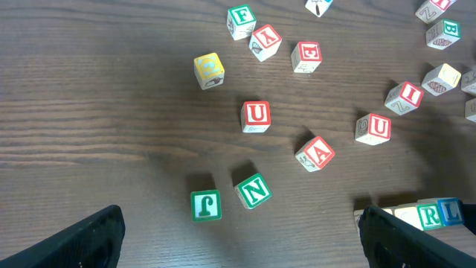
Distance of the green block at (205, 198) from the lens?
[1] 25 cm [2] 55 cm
[1]
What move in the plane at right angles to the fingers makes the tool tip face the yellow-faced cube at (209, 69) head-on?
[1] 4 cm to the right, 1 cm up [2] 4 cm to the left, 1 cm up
[2]
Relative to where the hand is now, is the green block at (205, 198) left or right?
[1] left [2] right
[1]
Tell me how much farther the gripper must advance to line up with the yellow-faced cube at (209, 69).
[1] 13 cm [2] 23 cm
[2]
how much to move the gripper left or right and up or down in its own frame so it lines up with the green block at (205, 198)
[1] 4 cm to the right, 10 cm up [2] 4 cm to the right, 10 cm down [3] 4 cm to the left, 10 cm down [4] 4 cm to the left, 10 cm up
[3]
